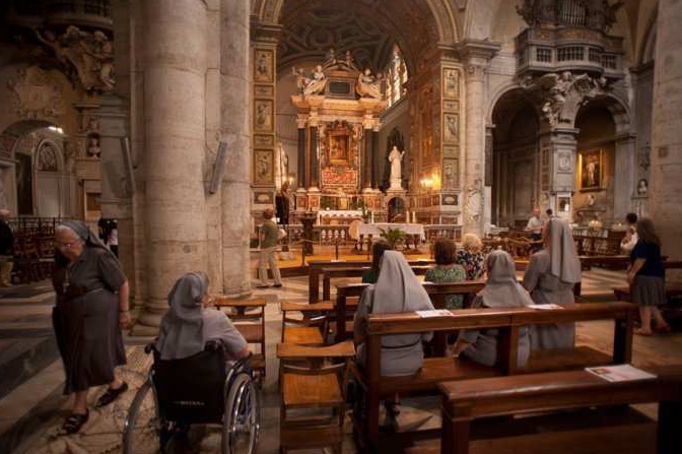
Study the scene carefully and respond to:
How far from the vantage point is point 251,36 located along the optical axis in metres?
14.2

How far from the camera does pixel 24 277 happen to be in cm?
966

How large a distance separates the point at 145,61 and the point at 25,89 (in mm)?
13421

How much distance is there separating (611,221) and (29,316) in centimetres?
2014

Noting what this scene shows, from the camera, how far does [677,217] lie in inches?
297

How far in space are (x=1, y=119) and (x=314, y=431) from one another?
715 inches

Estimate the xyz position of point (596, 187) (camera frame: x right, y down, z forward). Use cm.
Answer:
(1179, -183, 1855)

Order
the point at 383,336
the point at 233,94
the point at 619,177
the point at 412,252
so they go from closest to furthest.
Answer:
the point at 383,336
the point at 233,94
the point at 412,252
the point at 619,177

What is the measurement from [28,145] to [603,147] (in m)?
25.7

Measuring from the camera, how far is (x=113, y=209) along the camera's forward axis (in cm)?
588

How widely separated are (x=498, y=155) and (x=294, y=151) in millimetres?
17143

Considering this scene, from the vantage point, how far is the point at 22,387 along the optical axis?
4003 mm

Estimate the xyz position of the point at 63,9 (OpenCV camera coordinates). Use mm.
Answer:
(-9342, -7310, 13716)

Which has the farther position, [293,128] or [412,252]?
[293,128]

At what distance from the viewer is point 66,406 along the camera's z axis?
3.59m

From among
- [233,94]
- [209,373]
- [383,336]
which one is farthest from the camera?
[233,94]

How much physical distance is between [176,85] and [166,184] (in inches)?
52.0

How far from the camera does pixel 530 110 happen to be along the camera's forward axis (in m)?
19.8

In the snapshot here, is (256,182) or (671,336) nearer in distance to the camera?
(671,336)

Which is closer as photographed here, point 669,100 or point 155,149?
point 155,149

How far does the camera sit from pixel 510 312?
9.96 feet

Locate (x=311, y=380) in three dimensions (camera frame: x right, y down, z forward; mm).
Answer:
(-231, 1186, 3113)

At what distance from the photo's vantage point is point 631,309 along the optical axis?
347 cm
